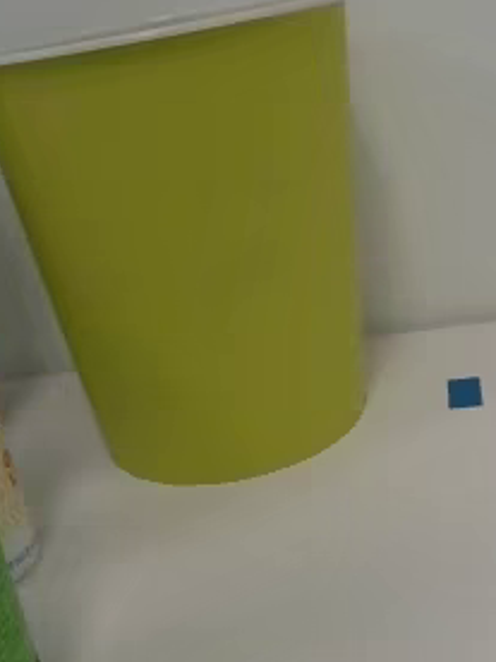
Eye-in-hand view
Given the spot at pixel column 271, row 468 and the spot at pixel column 434, row 49, return the one farther from the camera. Tell me briefly. That would be the spot at pixel column 434, row 49.
How far does the camera sit from the spot at pixel column 300, row 303? Tell me briefly. 0.475 meters from the camera.
nearer the camera? the spot at pixel column 85, row 29 or the spot at pixel column 137, row 188
Tell me briefly. That would be the spot at pixel column 137, row 188.
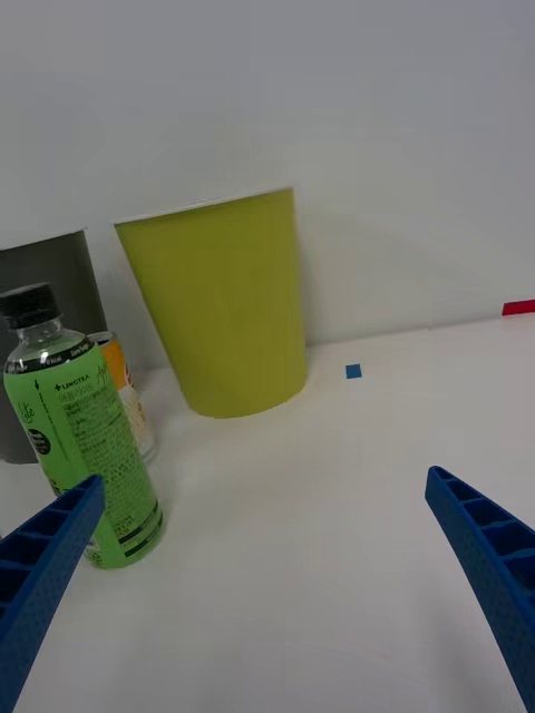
Given the spot at pixel column 71, row 210 and the spot at pixel column 336, row 35, return the one farther from the camera. Tell me briefly. That would be the spot at pixel column 71, row 210.
How far does the camera sit from the spot at pixel column 81, row 19? Tell me briefly. 0.496 meters from the camera.
nearer the camera? the spot at pixel column 226, row 6 or the spot at pixel column 499, row 230
Tell me briefly. That would be the spot at pixel column 226, row 6.
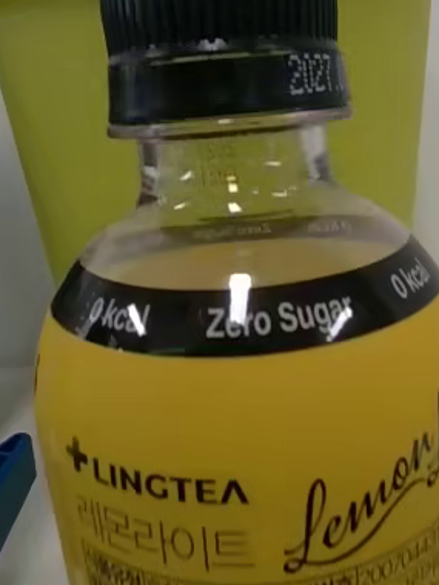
Given the spot at pixel column 30, row 516 and the spot at pixel column 53, row 105, return the one farther from the camera. Tell me briefly. That would be the spot at pixel column 30, row 516.
How far does the camera sit from the spot at pixel column 28, row 561? Tell me briefly. 0.274 meters from the camera.
nearer the camera? the spot at pixel column 419, row 197 or the spot at pixel column 8, row 364
Tell me briefly. That would be the spot at pixel column 419, row 197.
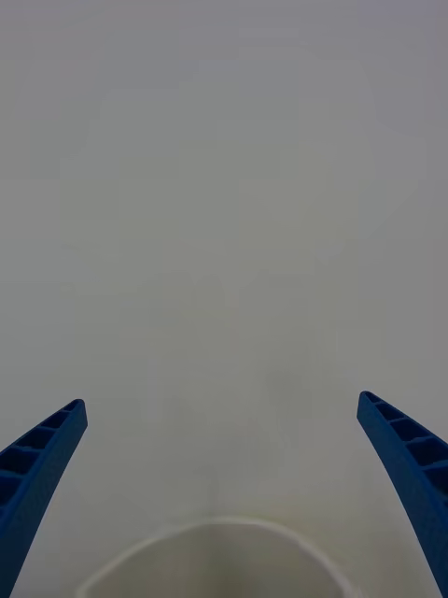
How far does the camera sit from the spot at pixel column 340, row 403? Tell me briefly. 0.245 meters from the camera.
